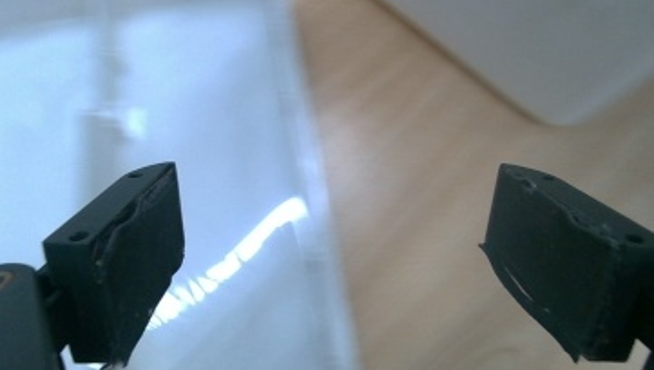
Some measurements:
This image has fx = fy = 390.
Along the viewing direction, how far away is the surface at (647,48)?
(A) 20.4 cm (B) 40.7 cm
A
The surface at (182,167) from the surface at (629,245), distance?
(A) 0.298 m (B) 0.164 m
B
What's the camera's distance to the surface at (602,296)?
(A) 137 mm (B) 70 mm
B
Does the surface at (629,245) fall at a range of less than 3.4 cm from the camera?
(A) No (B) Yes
A
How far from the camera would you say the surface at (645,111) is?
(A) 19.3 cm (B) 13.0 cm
A
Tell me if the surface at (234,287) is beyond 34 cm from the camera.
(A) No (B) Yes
A
